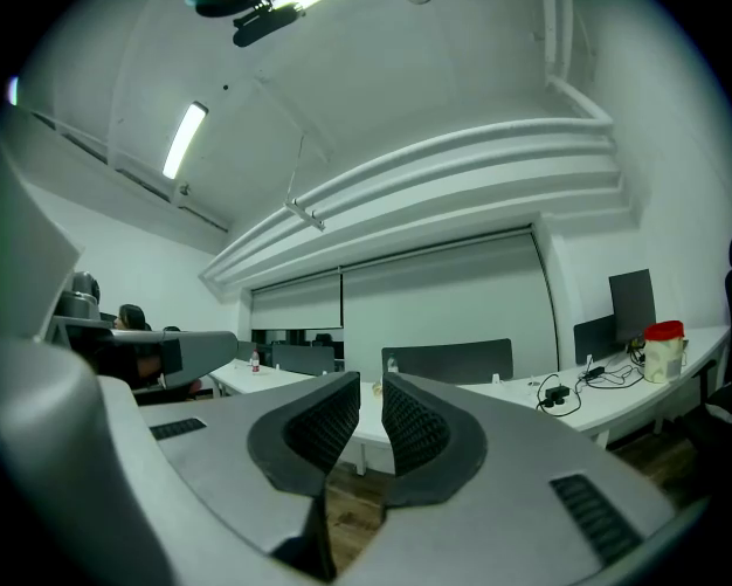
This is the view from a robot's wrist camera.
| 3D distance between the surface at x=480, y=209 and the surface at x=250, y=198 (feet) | 11.3 |
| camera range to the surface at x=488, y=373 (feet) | 3.0 |
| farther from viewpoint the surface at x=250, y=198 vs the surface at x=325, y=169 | surface at x=250, y=198 |
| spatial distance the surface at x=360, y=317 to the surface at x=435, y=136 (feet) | 6.5 |
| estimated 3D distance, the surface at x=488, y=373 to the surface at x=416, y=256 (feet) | 3.5 |
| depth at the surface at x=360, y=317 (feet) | 5.6 |
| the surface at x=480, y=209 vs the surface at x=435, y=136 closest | surface at x=480, y=209 |
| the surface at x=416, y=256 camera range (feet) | 5.0 |
